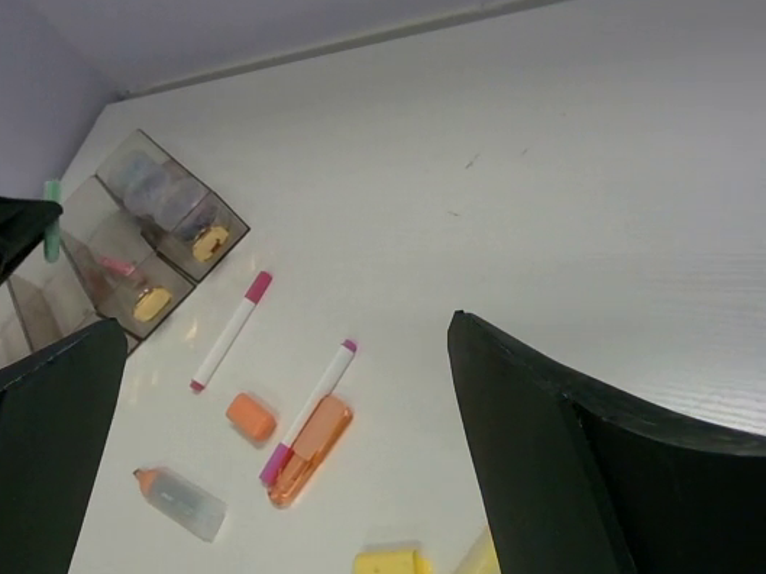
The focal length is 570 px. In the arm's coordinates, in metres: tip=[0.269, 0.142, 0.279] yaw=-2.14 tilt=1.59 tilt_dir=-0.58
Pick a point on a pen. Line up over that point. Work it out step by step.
Pen: at (342, 358)
Going straight down, the gripper lands at: (526, 549)
Error right in the picture ≈ -0.101 m
Error up in the picture ≈ 0.147 m
Picture right, in the arm's axes = (cos(yaw), sin(yaw)) = (cos(-2.14), sin(-2.14)) = (-0.539, -0.842)
Picture up, in the arm's axes = (-sin(yaw), cos(yaw)) = (0.842, -0.539)
Move = error right × picture right + error up × picture up = -0.101 × (-0.539, -0.842) + 0.147 × (0.842, -0.539) = (0.178, 0.006) m
Target = tip + move = (0.269, 0.142) + (0.178, 0.006) = (0.447, 0.148) m
Distance to move = √(0.178² + 0.006²) = 0.178 m
Already lined up (within 0.02 m)? 0.178 ≥ 0.02, so no
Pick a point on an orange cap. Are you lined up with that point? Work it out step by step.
Orange cap: at (249, 416)
Going straight down, the gripper lands at: (526, 549)
Error right in the picture ≈ -0.178 m
Error up in the picture ≈ 0.114 m
Picture right, in the arm's axes = (cos(yaw), sin(yaw)) = (cos(-2.14), sin(-2.14)) = (-0.539, -0.842)
Picture up, in the arm's axes = (-sin(yaw), cos(yaw)) = (0.842, -0.539)
Move = error right × picture right + error up × picture up = -0.178 × (-0.539, -0.842) + 0.114 × (0.842, -0.539) = (0.192, 0.088) m
Target = tip + move = (0.269, 0.142) + (0.192, 0.088) = (0.461, 0.230) m
Distance to move = √(0.192² + 0.088²) = 0.211 m
Lined up (within 0.02 m)? 0.211 ≥ 0.02, so no
